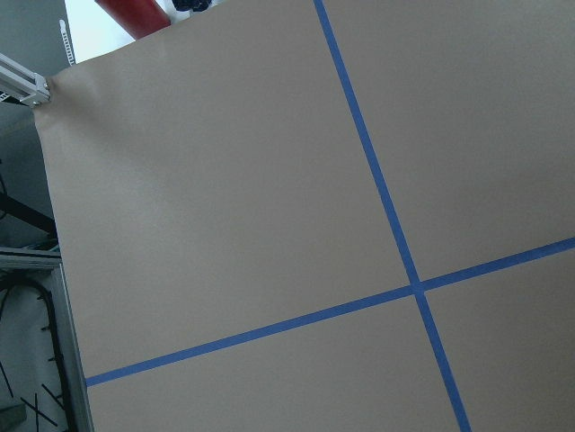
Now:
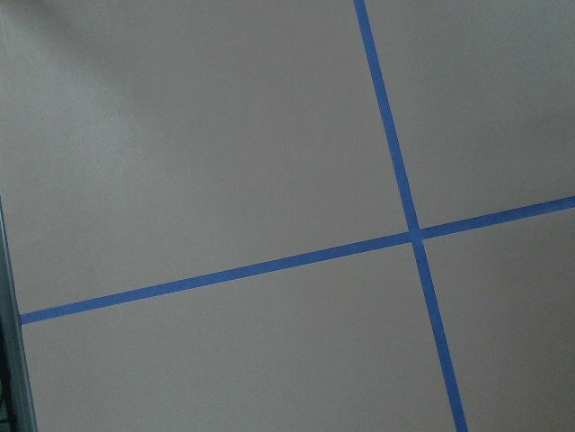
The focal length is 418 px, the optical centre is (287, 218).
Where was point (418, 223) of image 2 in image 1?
[418, 277]
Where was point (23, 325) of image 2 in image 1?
[89, 387]
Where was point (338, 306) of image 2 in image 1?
[353, 357]
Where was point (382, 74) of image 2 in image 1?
[373, 147]
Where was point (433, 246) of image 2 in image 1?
[434, 296]
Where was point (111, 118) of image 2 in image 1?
[150, 206]
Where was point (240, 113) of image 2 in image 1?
[255, 193]
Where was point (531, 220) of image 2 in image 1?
[523, 267]
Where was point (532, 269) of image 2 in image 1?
[529, 312]
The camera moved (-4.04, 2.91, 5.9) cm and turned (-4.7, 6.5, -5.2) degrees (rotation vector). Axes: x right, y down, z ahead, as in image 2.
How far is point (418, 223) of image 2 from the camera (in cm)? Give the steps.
Same point in image 1: (418, 277)
Lens distortion: small
With the camera's turn undone = (418, 277) rotated by (4.7, -6.5, 5.2) degrees = (363, 250)
Shift in x = 363 − 418 = -55 px
Pixels from centre = 363 − 287 = 76 px
Depth = (focal length × move right − pixels from centre × move ahead) / shift = (418 × (-4.04) − 76 × 5.9) / (-55) = (-1688.72 − 448.4) / (-55) = -2137.12 / (-55) = 38.9 cm
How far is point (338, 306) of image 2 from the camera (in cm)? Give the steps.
Same point in image 1: (353, 357)
Lens distortion: small
With the camera's turn undone = (353, 357) rotated by (4.7, -6.5, 5.2) degrees = (293, 322)
Shift in x = 293 − 338 = -45 px
Pixels from centre = 293 − 287 = 6 px
Depth = (focal length × move right − pixels from centre × move ahead) / shift = (418 × (-4.04) − 6 × 5.9) / (-45) = (-1688.72 − 35.4) / (-45) = -1724.12 / (-45) = 38.3 cm
